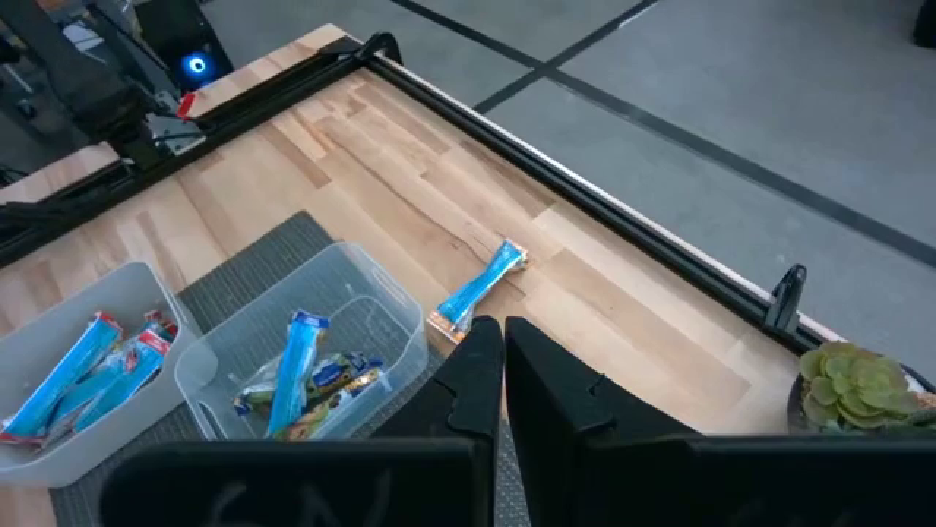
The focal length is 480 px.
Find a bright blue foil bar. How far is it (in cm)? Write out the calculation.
Location: (307, 324)
Opposite edges: (279, 430), (311, 315)
Size in the image = sqrt((311 - 279)^2 + (430 - 315)^2) = 119 px
Real size: about 10.7 cm
Depth = focal length * real size / size in the image = 480 * 10.7 / 119 = 43.2 cm
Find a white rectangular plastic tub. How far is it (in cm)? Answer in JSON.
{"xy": [342, 287], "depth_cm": 51.1}
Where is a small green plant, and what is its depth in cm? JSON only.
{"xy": [856, 400], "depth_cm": 33.3}
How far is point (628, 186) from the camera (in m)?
1.711
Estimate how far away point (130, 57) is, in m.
1.575
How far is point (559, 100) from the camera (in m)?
2.058
